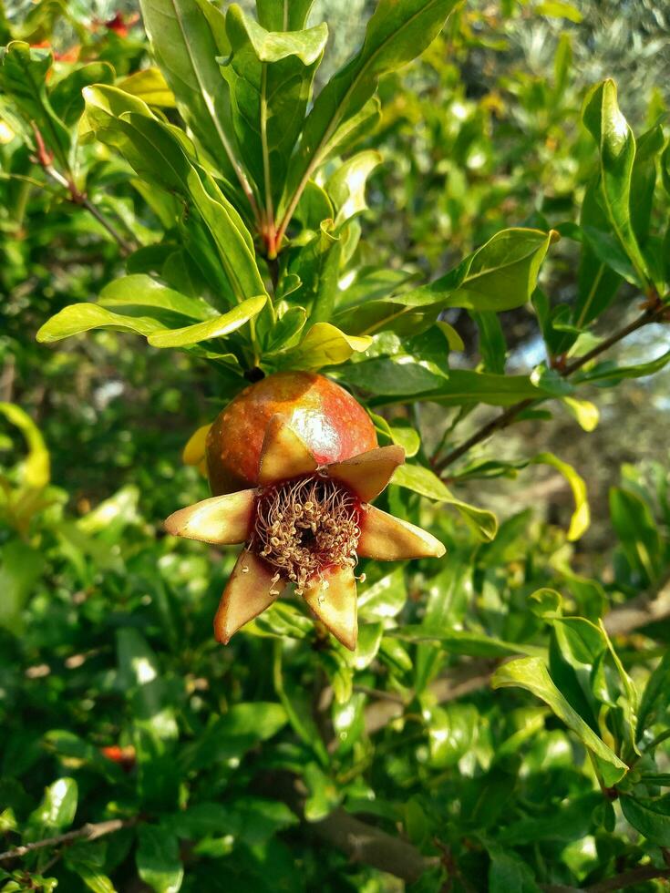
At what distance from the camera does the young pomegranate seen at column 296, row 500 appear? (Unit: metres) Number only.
0.175
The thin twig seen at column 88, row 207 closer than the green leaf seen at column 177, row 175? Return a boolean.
False
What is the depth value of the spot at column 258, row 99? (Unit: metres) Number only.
0.179
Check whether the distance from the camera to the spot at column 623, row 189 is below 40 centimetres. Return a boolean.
True
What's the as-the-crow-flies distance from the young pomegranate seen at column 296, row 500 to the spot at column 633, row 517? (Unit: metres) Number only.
0.191
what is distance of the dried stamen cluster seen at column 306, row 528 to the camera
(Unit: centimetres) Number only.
17.7
